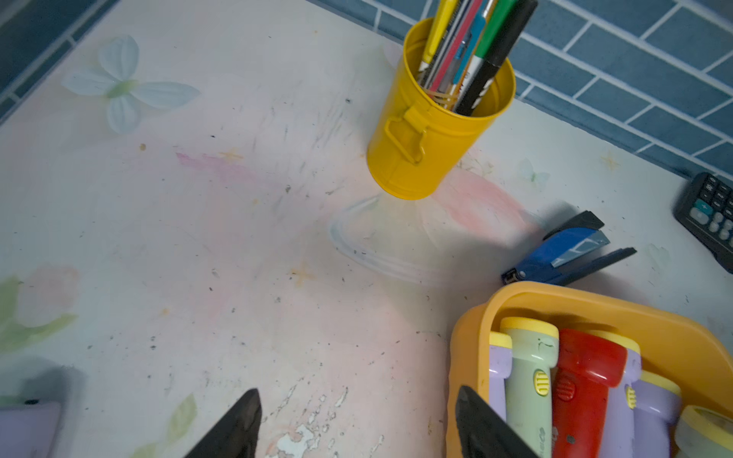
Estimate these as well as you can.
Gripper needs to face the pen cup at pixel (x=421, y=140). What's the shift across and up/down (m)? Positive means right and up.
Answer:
[0.050, 0.065]
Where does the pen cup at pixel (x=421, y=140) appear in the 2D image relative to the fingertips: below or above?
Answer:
above
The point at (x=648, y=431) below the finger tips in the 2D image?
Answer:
yes
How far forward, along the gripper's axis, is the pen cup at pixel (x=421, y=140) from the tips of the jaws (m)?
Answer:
0.156
